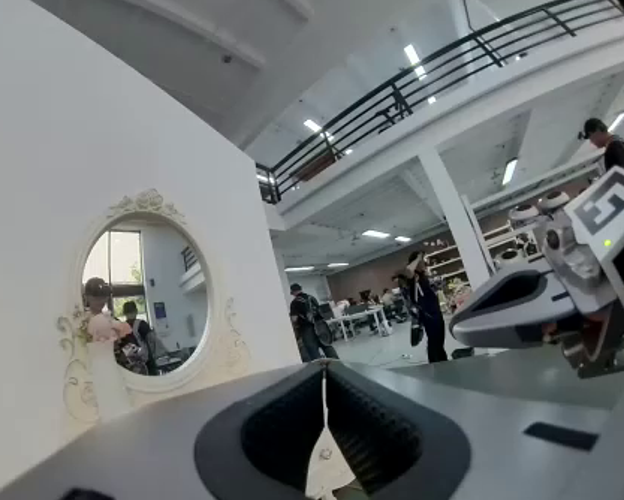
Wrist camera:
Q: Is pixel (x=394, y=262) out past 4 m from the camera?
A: yes
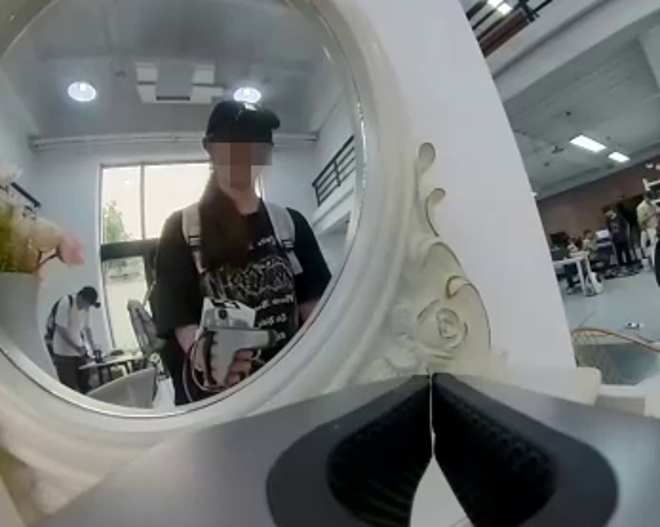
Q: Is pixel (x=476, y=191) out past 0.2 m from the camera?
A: yes
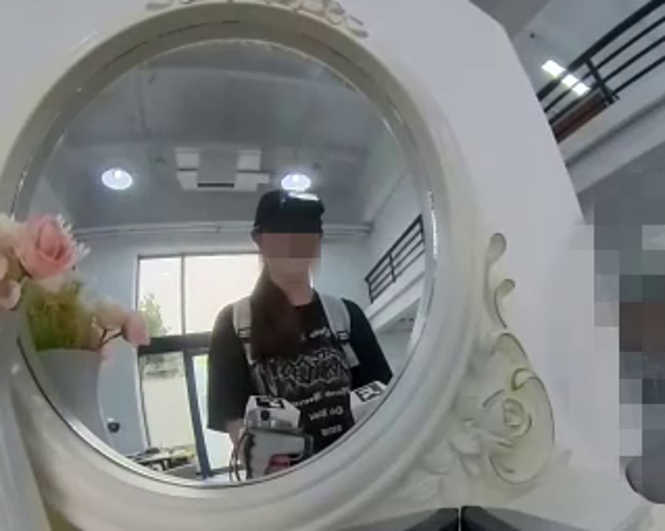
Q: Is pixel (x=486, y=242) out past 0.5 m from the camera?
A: no
